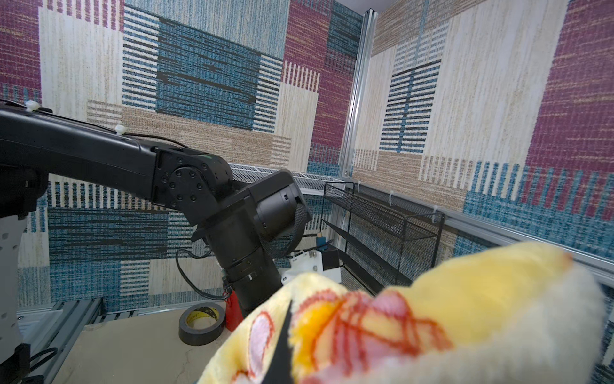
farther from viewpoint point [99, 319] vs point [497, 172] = Point [99, 319]
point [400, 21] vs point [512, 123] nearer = Point [512, 123]
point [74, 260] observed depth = 567 mm
